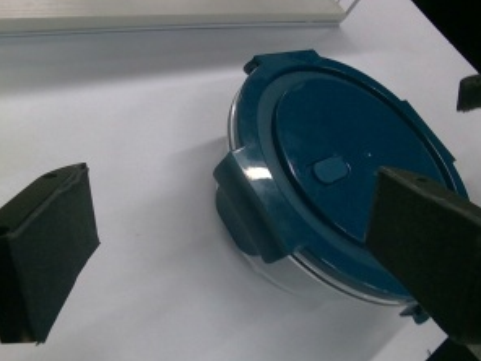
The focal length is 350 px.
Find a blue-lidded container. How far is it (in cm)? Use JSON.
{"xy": [320, 126], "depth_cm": 18.1}
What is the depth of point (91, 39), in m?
0.248
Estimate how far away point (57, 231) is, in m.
0.083
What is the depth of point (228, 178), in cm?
15.6
